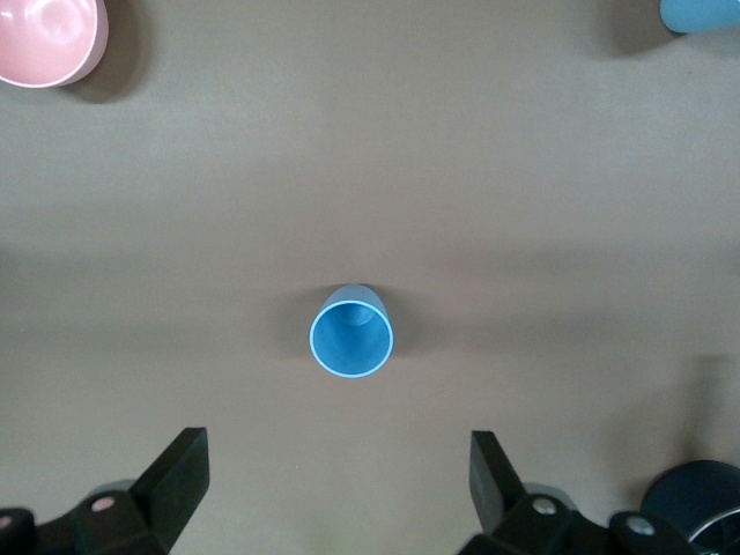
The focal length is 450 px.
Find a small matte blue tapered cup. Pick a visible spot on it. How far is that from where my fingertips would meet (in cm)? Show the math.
Where the fingertips would meet: pixel (343, 442), depth ≈ 16.4 cm
Small matte blue tapered cup: pixel (350, 338), depth ≈ 49.7 cm
Ahead = object depth − fingertip depth = 49.7 − 16.4 = 33.3 cm
Right of the fingertips ≈ -1.4 cm
Down from the fingertips ≈ 0.6 cm
Total distance = √(ahead² + right² + down²) = √(33.3² + (-1.4)² + 0.6²) = 33.3 cm
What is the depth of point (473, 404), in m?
0.555
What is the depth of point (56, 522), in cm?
10.8
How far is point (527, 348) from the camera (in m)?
0.534
